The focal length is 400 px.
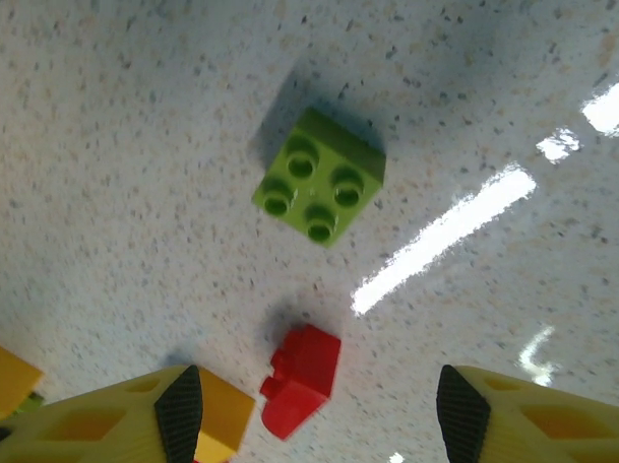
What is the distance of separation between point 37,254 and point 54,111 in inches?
3.37

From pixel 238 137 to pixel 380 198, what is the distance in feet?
0.179

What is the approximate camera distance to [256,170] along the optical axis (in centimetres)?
14.6

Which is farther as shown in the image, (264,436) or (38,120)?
(264,436)

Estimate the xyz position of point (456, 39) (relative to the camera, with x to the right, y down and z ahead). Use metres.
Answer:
(0.041, -0.053, 0.109)

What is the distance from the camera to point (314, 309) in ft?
0.586

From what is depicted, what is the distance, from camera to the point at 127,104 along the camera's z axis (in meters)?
0.142

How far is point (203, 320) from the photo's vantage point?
20.0 cm

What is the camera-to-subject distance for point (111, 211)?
173 mm

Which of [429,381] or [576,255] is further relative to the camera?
[429,381]

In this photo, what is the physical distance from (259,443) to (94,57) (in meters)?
0.236

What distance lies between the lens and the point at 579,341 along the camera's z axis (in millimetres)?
157

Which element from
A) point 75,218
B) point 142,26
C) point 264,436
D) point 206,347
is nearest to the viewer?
point 142,26

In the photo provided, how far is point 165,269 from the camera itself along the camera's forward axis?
0.186m

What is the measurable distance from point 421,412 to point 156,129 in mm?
184

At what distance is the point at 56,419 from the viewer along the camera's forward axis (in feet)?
0.216

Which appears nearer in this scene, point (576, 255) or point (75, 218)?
point (576, 255)

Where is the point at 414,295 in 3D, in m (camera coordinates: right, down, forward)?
(0.043, 0.026, 0.162)

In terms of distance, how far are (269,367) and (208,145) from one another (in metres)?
0.123

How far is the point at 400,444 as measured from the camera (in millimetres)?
224

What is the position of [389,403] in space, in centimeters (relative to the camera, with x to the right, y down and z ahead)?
(4.2, 9.0, 20.5)

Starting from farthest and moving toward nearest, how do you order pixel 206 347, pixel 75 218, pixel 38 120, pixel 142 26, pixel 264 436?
pixel 264 436, pixel 206 347, pixel 75 218, pixel 38 120, pixel 142 26

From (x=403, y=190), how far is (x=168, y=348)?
15.9 cm
